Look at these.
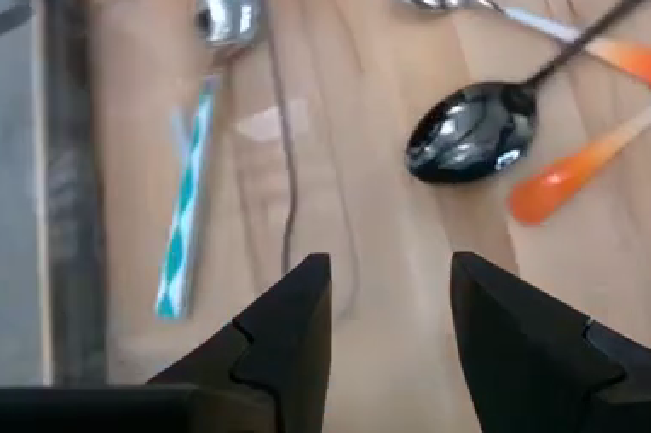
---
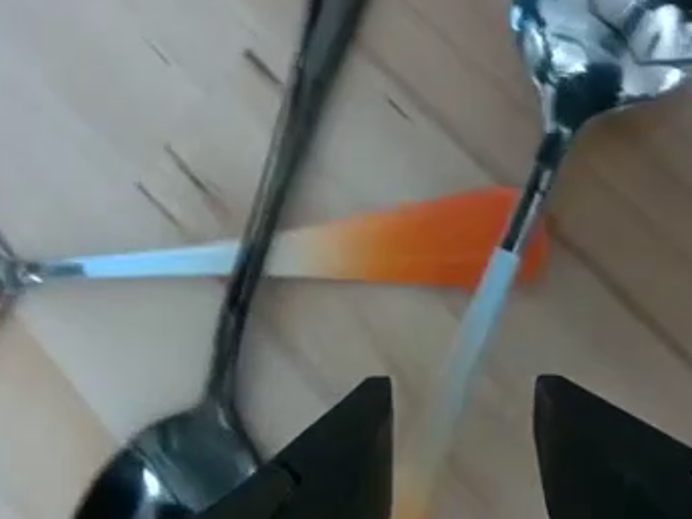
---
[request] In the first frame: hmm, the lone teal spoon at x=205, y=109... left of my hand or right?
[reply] Left.
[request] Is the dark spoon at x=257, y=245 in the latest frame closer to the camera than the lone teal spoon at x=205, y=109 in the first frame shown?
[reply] Yep.
